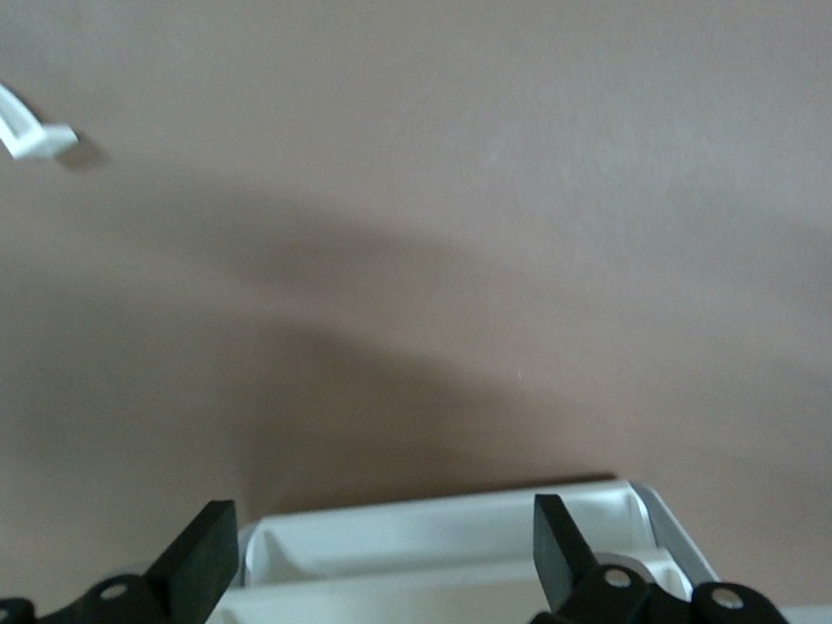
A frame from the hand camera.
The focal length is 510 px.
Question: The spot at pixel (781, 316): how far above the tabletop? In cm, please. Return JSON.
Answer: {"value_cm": 0.0}

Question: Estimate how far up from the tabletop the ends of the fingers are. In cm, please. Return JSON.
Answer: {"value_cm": 15.9}

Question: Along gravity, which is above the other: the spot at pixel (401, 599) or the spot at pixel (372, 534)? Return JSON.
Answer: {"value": "spot at pixel (401, 599)"}

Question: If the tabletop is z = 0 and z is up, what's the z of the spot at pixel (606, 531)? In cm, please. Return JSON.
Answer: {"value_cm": 3.5}

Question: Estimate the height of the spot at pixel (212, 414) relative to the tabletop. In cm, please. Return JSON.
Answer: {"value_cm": 0.0}

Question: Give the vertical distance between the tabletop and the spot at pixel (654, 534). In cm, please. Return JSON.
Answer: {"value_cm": 5.0}

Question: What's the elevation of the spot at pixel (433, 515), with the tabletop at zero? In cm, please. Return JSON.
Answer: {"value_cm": 1.6}

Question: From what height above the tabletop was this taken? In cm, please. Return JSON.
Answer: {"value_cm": 30.3}

